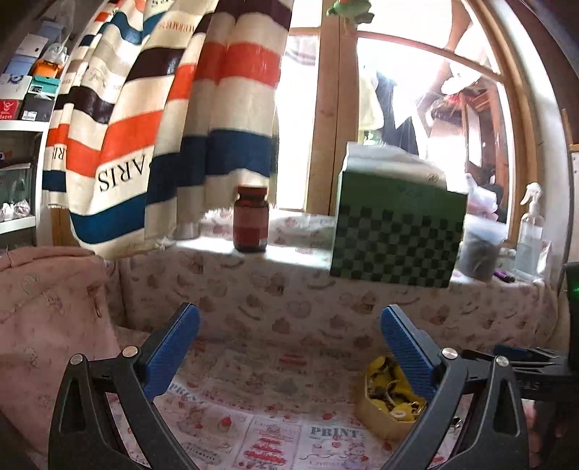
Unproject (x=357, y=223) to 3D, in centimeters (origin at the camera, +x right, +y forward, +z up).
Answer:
(8.2, 25.2, 2.1)

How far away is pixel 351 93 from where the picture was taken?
15.32 inches

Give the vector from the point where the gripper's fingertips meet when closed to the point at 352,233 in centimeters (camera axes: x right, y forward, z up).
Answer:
(7.7, 12.6, 4.5)

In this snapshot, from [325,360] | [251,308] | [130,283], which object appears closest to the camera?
[325,360]

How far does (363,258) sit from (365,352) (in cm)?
17.2

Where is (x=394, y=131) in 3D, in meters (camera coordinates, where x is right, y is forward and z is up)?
(0.404, 0.700, 0.418)

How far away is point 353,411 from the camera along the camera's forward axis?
0.658 feet

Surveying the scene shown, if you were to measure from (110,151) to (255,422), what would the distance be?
0.438 metres

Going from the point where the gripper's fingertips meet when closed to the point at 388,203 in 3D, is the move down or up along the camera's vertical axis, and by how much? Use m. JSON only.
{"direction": "up", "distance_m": 0.080}

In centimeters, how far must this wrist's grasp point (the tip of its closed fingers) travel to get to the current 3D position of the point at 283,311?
20.6

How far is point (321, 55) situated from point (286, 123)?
19.8 centimetres

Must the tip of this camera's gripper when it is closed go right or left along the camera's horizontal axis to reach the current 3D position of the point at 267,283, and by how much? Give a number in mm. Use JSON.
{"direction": "left", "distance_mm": 29}

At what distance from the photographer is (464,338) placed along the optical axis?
0.275 metres

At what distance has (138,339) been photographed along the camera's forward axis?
29.2cm

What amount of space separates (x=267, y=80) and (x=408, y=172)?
23.6 cm

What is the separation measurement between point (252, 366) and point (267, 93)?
390 millimetres

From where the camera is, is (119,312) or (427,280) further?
(119,312)

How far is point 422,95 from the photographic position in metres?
0.886

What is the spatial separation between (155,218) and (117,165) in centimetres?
15.0

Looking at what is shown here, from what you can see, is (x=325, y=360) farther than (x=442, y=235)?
Yes

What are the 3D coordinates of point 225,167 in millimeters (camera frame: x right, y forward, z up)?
(-83, 279, 100)

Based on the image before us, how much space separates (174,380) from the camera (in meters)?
0.222

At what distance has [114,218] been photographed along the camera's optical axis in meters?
0.310

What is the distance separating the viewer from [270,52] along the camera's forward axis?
24.0cm

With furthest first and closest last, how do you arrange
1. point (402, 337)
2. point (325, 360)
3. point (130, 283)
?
point (130, 283)
point (325, 360)
point (402, 337)

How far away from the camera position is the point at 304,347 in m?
0.324
